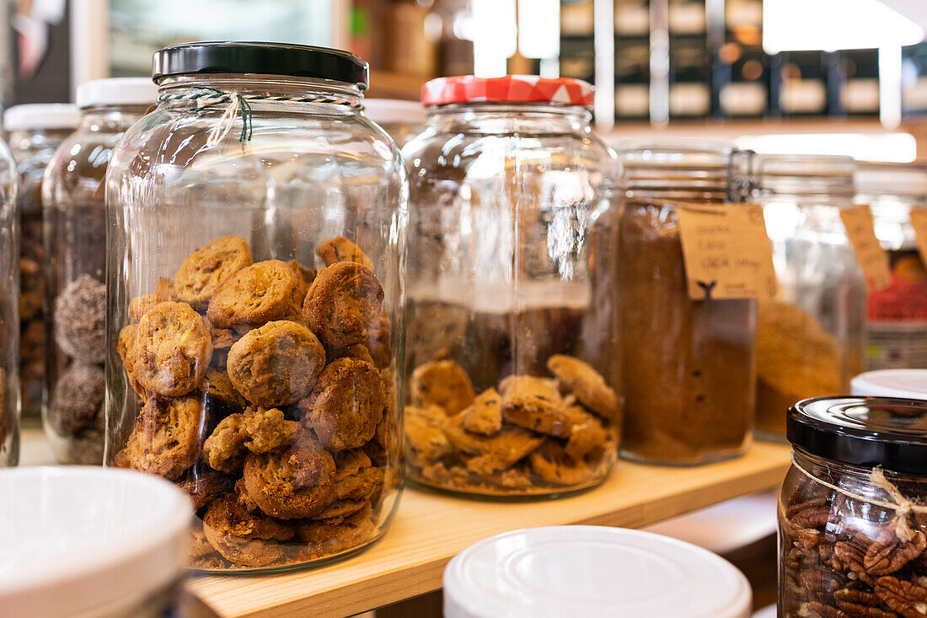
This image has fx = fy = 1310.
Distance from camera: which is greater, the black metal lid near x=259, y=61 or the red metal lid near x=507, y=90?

The red metal lid

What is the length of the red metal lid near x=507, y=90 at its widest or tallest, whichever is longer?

11 centimeters

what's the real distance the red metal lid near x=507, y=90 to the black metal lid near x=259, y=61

19 centimeters

